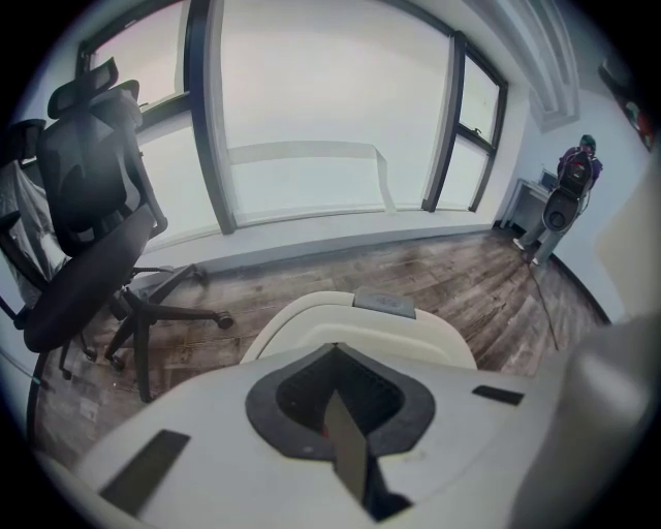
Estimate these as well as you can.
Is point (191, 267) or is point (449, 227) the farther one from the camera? point (449, 227)
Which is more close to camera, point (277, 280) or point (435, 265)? That would be point (277, 280).
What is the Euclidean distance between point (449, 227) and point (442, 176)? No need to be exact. About 45 cm, straight-line.
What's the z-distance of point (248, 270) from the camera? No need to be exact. Estimated at 76 cm.
